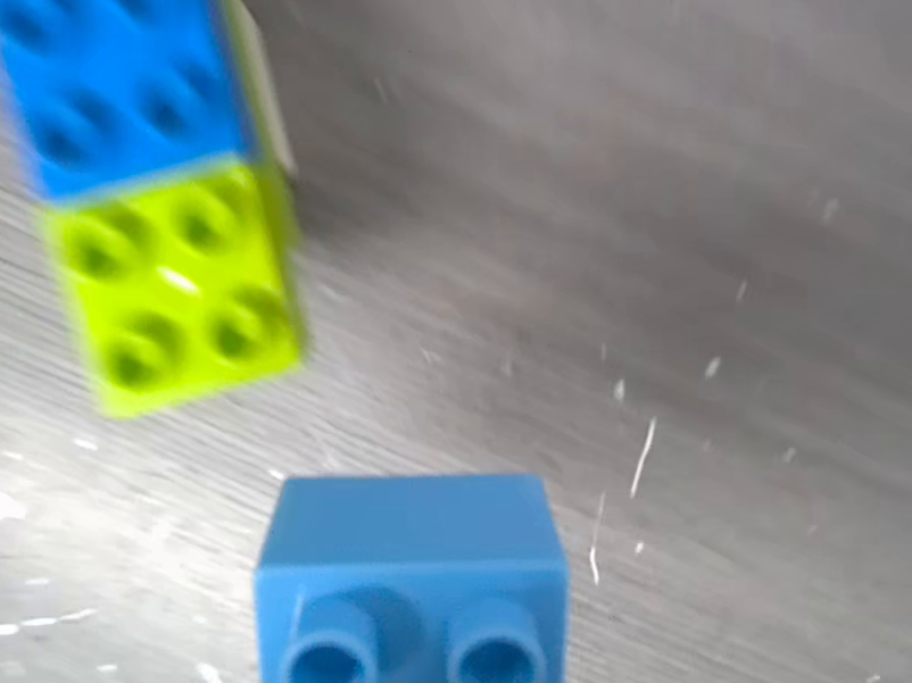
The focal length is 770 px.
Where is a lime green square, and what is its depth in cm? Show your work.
Location: (188, 323)
Opposite edges: (72, 318), (284, 264)
Span in pixels = √((284 - 72)² + (318 - 264)²) = 219 px
True span ≈ 3.2 cm
Depth = focal length × true span / span in pixels = 770 × 3.2 / 219 = 11.3 cm
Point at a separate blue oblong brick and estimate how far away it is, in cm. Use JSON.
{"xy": [415, 579], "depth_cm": 7.6}
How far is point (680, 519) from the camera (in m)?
0.177
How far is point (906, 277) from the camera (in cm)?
17.0
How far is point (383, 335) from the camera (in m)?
0.174
